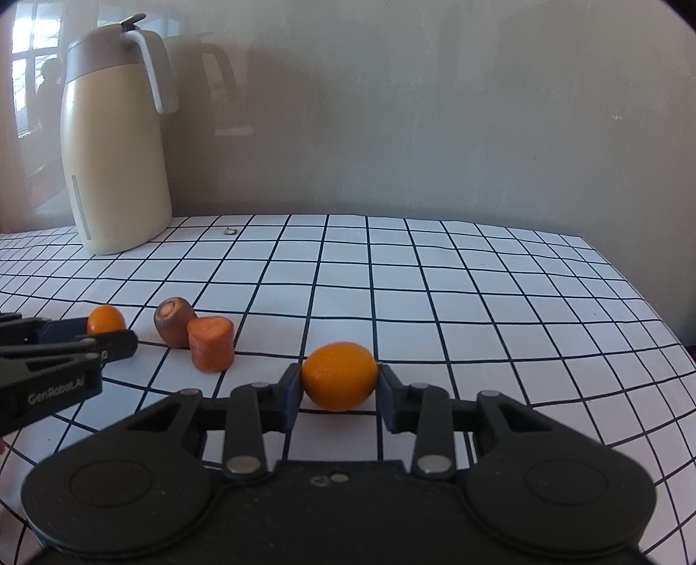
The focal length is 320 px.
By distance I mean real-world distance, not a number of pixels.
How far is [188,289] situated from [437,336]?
0.690 ft

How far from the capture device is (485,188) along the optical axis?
0.388 meters

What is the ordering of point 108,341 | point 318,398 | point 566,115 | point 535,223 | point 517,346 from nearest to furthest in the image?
point 318,398
point 108,341
point 517,346
point 566,115
point 535,223

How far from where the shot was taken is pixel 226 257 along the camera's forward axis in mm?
308

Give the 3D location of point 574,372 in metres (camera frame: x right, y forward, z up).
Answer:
(0.172, 0.190, -0.056)

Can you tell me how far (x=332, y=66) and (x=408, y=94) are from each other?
0.316ft

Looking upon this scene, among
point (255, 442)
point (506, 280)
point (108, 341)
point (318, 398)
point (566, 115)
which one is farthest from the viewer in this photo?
point (566, 115)

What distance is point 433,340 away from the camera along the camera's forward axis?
222mm

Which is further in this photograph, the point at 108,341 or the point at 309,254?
the point at 309,254

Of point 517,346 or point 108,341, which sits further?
point 517,346

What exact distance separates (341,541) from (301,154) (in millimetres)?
402

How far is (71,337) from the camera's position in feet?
0.521

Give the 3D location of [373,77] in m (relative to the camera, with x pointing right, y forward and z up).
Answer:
(0.037, 0.319, 0.257)

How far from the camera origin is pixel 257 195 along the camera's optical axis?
0.407 m

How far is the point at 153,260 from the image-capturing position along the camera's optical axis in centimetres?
30.3

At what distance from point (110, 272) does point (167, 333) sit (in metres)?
0.168

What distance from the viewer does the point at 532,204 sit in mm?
393

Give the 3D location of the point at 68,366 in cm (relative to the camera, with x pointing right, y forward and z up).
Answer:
(-11.7, 10.0, -3.0)

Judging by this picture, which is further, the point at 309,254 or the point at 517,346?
the point at 309,254

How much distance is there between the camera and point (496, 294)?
0.885 ft

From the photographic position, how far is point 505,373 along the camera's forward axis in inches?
7.66

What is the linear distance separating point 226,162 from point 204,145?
41 millimetres

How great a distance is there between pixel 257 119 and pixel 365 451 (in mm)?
375
